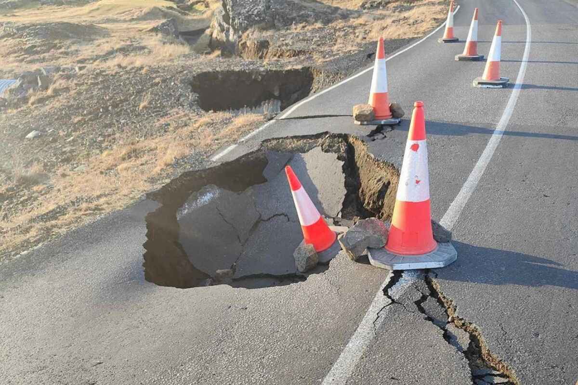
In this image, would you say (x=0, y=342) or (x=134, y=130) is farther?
(x=134, y=130)

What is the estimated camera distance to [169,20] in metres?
28.5

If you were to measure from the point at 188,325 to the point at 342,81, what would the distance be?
8.18m

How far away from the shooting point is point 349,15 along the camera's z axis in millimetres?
20047

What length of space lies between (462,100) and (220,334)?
21.2 ft

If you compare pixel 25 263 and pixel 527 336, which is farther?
pixel 25 263

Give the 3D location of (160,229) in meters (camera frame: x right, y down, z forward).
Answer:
(-1.49, 0.43, 5.29)

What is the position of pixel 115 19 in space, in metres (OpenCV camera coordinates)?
(-13.05, -13.02, 34.34)

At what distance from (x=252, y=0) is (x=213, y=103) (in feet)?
32.4

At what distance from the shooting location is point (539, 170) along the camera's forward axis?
524 centimetres

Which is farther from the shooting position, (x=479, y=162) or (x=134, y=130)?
(x=134, y=130)

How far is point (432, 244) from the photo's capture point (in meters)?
3.77

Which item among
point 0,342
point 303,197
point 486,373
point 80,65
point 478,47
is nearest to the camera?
point 486,373

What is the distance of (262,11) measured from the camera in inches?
758

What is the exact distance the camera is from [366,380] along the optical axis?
2.66 metres

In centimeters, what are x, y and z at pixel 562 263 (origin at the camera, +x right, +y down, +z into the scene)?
(215, 56, 358)

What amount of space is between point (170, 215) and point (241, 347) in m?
2.86

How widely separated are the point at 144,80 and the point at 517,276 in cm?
1257

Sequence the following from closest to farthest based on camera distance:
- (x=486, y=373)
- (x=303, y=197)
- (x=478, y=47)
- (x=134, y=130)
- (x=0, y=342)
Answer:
(x=486, y=373)
(x=0, y=342)
(x=303, y=197)
(x=134, y=130)
(x=478, y=47)

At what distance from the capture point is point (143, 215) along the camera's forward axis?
535 centimetres

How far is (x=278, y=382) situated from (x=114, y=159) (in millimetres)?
6617

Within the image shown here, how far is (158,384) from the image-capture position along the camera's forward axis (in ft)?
9.45

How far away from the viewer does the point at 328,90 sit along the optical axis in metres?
9.76
